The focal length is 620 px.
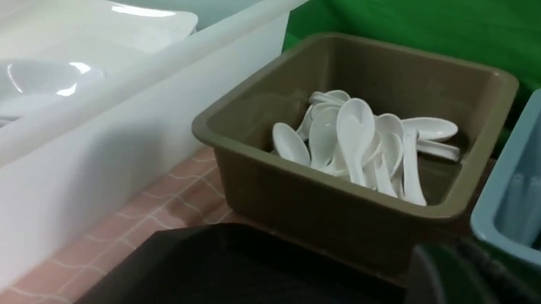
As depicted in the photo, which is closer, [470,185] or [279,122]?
[470,185]

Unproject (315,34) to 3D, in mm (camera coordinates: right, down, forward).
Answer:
(52, -138, 724)

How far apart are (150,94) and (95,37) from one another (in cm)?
33.0

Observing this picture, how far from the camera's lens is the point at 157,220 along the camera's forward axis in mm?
553

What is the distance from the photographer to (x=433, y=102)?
2.348 ft

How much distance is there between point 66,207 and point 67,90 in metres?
0.146

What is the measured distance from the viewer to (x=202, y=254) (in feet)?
1.686

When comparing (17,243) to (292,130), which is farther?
(292,130)

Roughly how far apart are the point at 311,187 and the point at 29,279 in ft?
0.766

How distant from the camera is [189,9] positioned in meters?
0.789

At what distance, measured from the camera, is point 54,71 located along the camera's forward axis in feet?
1.935

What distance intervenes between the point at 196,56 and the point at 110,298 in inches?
8.94

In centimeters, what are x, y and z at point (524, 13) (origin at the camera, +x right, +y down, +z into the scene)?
(25.7, -14.0, 64.4)

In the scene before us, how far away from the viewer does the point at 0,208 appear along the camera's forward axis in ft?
1.396

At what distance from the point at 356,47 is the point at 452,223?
290 millimetres

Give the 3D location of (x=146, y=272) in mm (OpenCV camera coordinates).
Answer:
(-94, 91, 466)

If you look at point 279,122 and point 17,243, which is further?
point 279,122

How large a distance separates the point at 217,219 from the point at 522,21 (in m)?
0.371

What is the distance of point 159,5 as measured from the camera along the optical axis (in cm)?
81.3

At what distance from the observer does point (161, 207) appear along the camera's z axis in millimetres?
572

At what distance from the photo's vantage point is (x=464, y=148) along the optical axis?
27.07 inches
